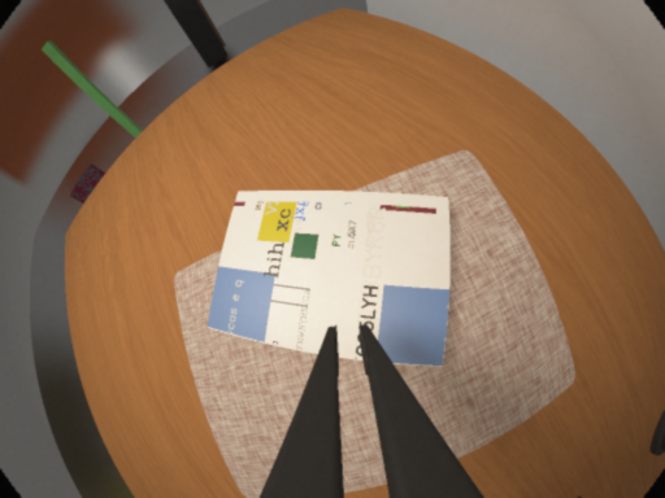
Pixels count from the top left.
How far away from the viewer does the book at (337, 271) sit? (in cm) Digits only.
20.0
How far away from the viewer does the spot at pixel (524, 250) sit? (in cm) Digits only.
18.8
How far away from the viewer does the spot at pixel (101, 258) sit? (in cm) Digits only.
30.1
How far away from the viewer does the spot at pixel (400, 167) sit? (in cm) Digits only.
23.7
